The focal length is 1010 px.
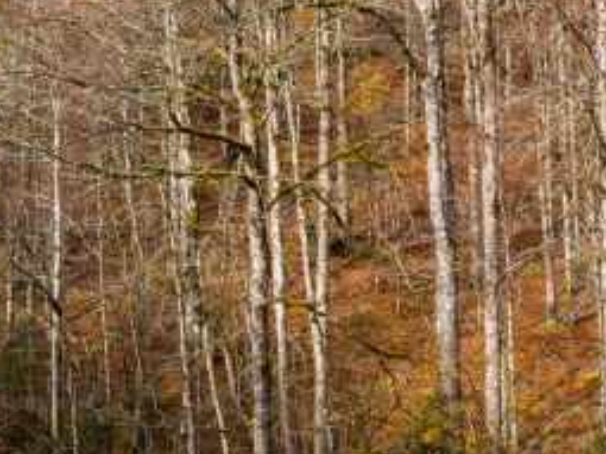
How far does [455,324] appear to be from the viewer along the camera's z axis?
13.6 m

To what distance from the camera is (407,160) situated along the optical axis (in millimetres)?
33633

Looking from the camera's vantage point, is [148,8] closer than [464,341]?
Yes

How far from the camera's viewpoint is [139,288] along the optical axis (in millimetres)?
21517

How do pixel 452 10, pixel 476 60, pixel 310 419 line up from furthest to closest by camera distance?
pixel 452 10, pixel 310 419, pixel 476 60

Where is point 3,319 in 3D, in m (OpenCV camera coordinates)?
(-7.10, 2.20, 24.49)

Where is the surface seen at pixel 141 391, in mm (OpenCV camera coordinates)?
(-3153, 3209, 20084)

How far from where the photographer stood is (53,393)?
19676mm

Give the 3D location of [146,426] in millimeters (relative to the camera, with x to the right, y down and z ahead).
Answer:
(-2910, 3716, 19116)

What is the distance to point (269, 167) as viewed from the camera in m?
18.9

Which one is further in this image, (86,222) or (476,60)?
(86,222)

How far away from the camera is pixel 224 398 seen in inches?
955

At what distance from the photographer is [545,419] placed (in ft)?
71.8

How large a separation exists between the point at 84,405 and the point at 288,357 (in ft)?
20.3

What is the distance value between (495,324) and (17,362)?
1170 centimetres

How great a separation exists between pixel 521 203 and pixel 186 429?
16654 millimetres

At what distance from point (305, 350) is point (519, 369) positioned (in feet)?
17.4

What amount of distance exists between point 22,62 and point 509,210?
17.3m

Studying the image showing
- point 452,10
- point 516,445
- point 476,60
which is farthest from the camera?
point 452,10

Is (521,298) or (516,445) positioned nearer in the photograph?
(516,445)

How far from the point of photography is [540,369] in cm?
2466

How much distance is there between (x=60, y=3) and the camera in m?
17.1

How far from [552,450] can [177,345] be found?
9.94 metres
